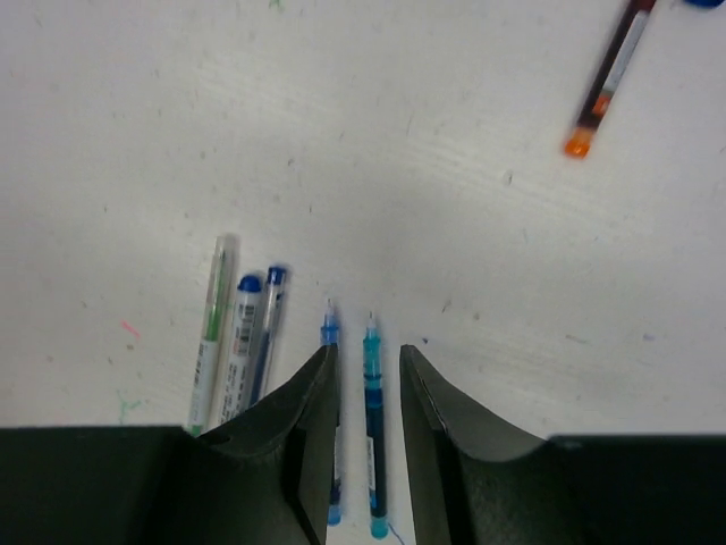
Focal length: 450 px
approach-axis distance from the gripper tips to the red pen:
4.4 inches
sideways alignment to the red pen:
4.2 inches right
